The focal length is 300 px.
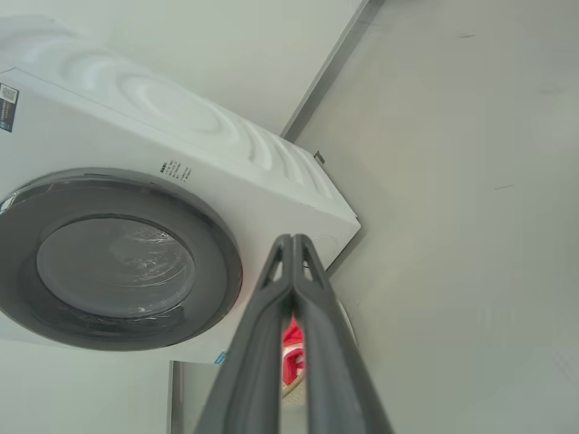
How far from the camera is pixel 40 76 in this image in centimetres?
34.4

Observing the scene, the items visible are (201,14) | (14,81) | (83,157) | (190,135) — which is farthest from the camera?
(201,14)

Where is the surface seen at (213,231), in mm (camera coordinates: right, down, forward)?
(-126, 24, 482)

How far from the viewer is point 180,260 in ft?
1.915

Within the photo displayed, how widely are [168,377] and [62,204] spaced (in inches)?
45.29

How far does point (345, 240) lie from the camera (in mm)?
611

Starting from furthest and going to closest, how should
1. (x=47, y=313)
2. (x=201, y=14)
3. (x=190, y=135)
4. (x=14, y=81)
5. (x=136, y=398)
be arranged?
(x=136, y=398) → (x=201, y=14) → (x=47, y=313) → (x=190, y=135) → (x=14, y=81)

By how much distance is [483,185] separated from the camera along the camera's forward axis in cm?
49.4

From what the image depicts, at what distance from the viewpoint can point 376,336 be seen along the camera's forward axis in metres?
0.554

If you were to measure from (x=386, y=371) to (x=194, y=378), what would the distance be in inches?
36.79

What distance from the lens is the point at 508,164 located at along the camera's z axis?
1.547 ft

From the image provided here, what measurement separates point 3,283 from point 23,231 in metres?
0.118

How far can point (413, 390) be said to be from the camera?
1.510 ft

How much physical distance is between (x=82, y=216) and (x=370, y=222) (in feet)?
1.819

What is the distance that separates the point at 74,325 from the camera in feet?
1.894

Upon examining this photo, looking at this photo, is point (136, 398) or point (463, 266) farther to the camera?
point (136, 398)

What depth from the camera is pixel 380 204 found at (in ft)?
2.209

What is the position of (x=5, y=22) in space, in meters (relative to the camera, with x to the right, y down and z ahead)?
(-0.429, -0.295, 0.402)

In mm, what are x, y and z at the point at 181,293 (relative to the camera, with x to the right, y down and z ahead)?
(-231, 162, 620)

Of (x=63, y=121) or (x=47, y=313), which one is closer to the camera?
(x=63, y=121)

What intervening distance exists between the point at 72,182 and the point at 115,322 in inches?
14.42

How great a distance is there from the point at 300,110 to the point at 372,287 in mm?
670
